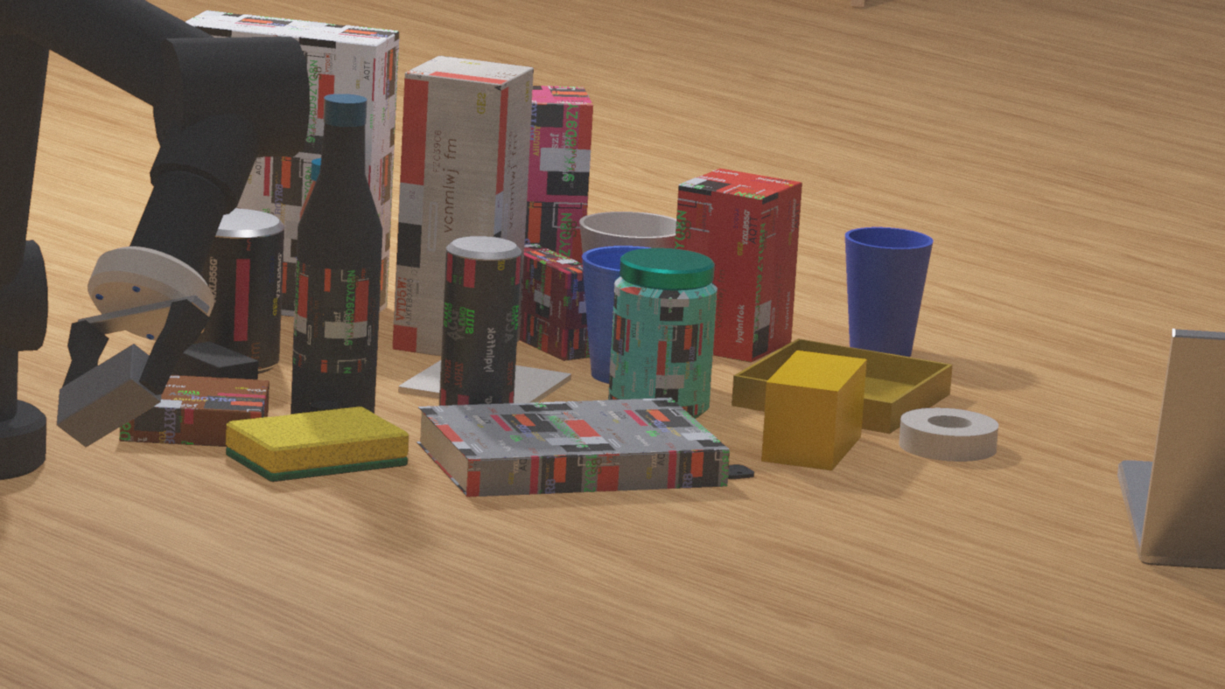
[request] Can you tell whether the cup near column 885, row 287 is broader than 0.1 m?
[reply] No.
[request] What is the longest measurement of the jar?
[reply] 0.1 m.
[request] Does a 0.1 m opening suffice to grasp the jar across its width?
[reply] Yes.
